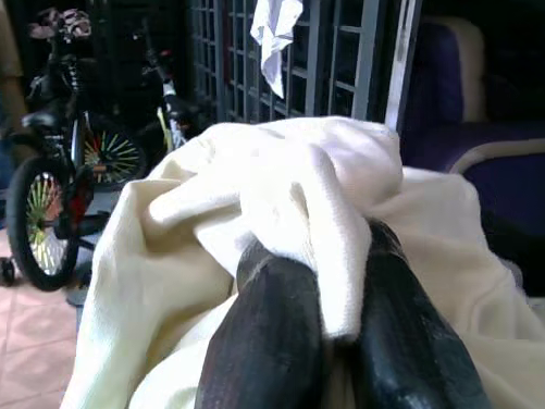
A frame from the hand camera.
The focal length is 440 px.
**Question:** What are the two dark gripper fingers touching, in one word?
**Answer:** Cloth

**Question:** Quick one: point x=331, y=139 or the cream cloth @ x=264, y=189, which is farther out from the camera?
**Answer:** Point x=331, y=139

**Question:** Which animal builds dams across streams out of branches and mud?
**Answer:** The beaver

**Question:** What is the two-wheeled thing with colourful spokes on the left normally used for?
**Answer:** It is normally used for riding from place to place by pedalling.

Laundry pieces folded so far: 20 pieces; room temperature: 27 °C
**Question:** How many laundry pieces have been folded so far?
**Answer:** 20 pieces

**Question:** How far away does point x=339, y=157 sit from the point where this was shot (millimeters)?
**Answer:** Approximately 114mm

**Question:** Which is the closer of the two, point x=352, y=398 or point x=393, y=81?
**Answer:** Point x=352, y=398

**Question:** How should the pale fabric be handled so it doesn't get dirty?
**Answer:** Keep it off the floor.

